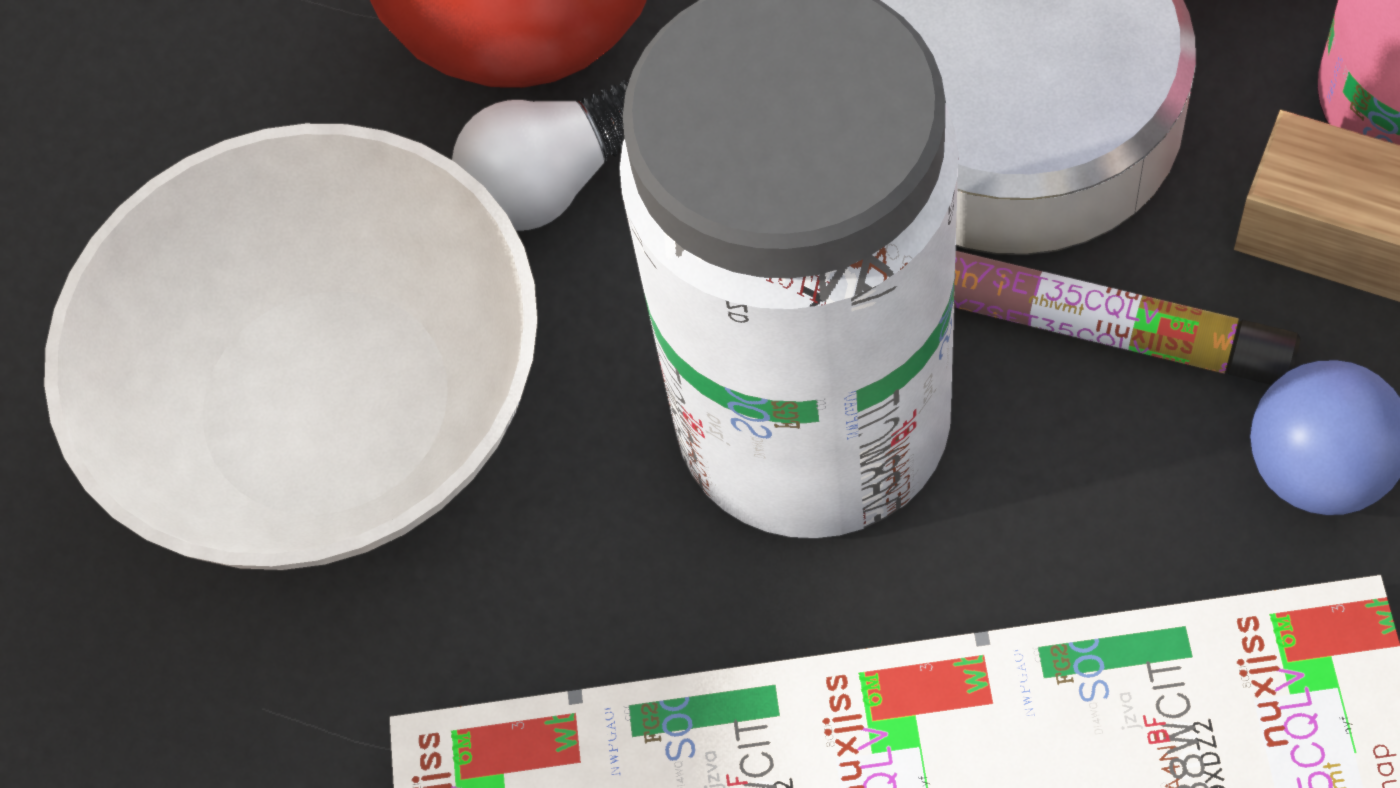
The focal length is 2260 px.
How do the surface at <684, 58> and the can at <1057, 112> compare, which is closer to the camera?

The surface at <684, 58>.

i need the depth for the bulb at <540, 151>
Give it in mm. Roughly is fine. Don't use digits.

Five hundred fifty millimetres.

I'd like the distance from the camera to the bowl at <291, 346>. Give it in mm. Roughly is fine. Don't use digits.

Five hundred sixty-one millimetres.

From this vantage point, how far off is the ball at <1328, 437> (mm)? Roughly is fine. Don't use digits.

Four hundred ninety-five millimetres.

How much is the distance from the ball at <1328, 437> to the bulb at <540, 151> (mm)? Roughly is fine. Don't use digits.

One hundred ninety-seven millimetres.

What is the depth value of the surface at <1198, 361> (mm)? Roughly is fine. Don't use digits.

Five hundred thirty-four millimetres.

